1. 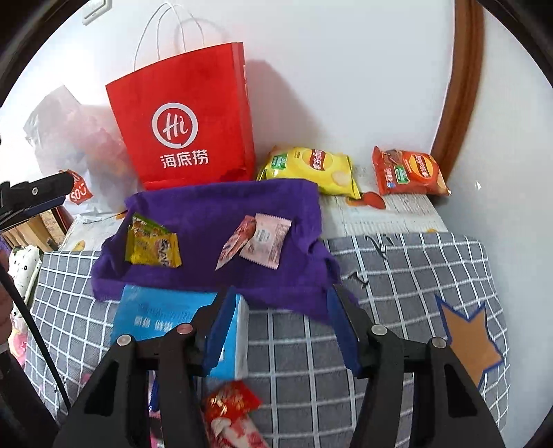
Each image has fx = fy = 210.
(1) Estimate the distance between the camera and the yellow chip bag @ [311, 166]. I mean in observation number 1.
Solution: 383 millimetres or so.
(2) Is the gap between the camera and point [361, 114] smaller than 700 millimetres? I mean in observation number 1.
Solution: yep
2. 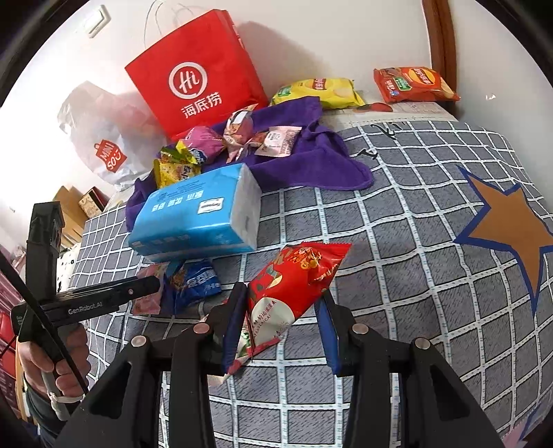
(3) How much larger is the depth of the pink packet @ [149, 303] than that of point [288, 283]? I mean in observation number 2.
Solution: That's about 97 millimetres.
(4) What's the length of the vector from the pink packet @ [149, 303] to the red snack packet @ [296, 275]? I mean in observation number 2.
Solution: The distance is about 189 millimetres.
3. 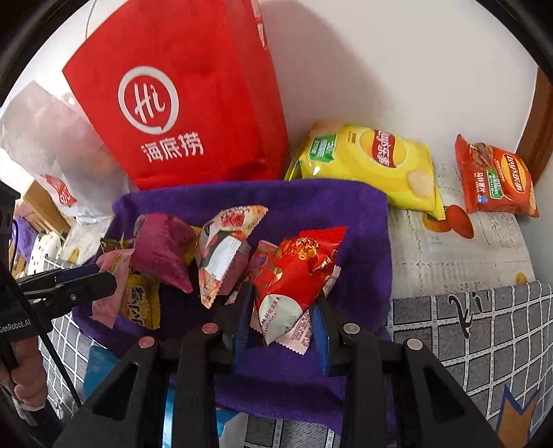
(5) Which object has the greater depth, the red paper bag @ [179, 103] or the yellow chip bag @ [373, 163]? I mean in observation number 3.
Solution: The yellow chip bag lies farther out.
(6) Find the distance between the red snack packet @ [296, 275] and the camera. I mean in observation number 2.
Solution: Looks like 96 millimetres.
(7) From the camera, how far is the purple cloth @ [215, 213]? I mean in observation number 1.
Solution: 352 millimetres.
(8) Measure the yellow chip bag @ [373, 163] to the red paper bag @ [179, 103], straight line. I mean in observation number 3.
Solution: Somewhere around 209 millimetres.
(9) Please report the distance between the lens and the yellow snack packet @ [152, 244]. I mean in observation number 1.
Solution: Estimated at 262 millimetres.
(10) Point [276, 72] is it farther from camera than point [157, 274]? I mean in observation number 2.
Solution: yep
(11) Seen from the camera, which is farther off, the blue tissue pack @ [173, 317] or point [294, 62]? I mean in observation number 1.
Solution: Looks like point [294, 62].
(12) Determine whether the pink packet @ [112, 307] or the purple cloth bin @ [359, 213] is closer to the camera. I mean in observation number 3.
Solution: The pink packet is nearer.
